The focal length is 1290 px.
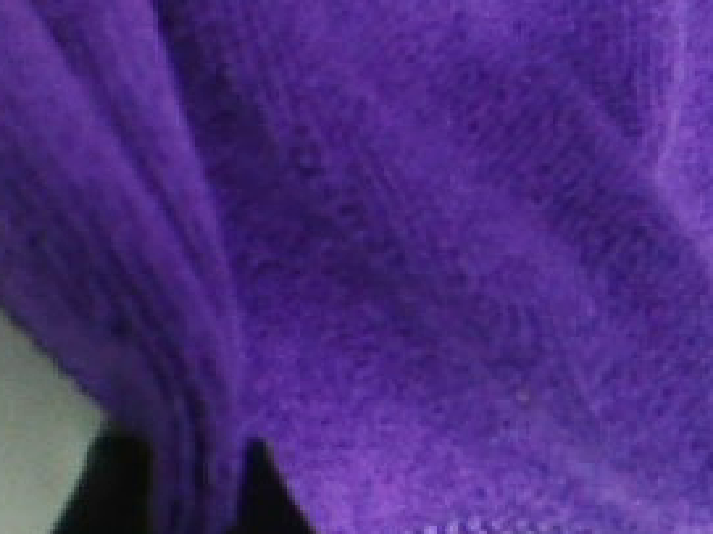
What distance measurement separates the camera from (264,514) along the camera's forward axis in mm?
102

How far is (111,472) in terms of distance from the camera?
0.352 ft

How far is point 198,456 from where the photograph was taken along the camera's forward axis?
11.2 centimetres

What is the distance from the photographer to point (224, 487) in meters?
0.106
